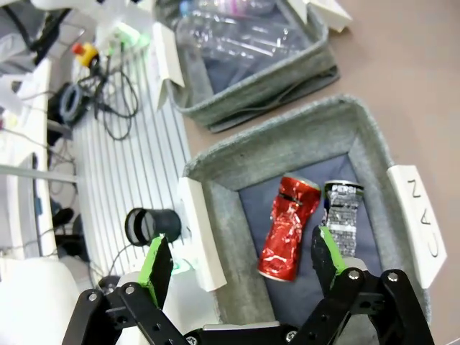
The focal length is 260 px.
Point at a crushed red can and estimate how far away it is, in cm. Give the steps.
Location: (297, 199)
Edges: (272, 278), (303, 178)
Apparent size = √((303 − 272)² + (278 − 178)²) = 105 px
Physical size ≈ 12.4 cm
Depth = focal length × physical size / apparent size = 260 × 12.4 / 105 = 30.7 cm
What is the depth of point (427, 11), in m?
0.287
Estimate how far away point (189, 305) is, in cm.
42.4
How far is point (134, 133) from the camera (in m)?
0.658
